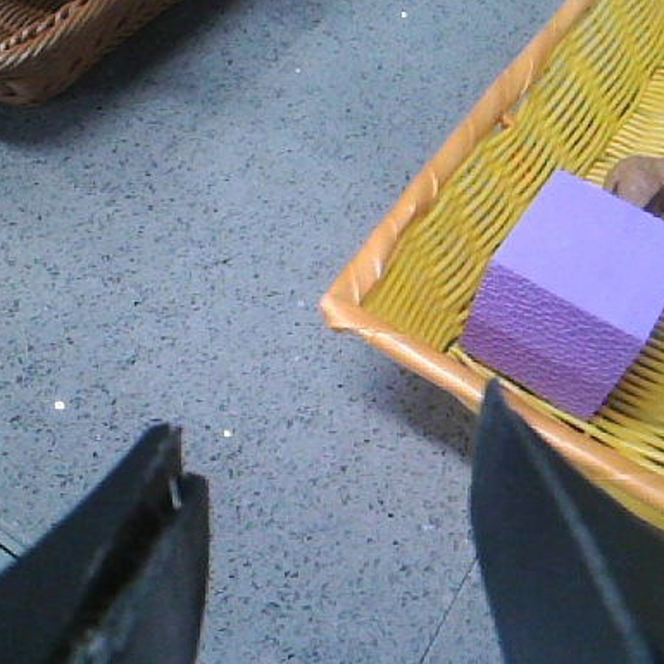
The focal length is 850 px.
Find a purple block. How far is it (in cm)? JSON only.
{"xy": [582, 280], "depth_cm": 30.6}
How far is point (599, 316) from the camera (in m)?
0.30
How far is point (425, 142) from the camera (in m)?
0.46
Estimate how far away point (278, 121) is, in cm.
47.2
